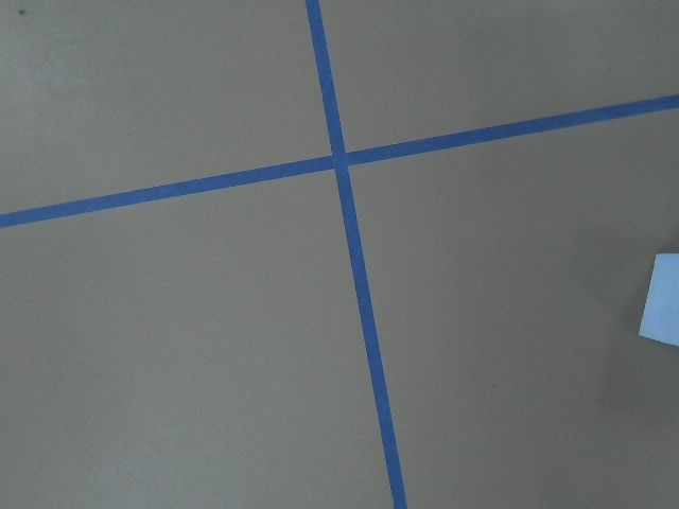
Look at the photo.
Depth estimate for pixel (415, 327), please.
36.9 cm
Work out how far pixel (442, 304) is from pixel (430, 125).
13.4 cm
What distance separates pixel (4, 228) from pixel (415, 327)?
32.2 cm
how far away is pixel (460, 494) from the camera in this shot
37.1 cm
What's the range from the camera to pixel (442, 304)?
36.8 cm
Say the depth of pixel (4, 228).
37.5 cm
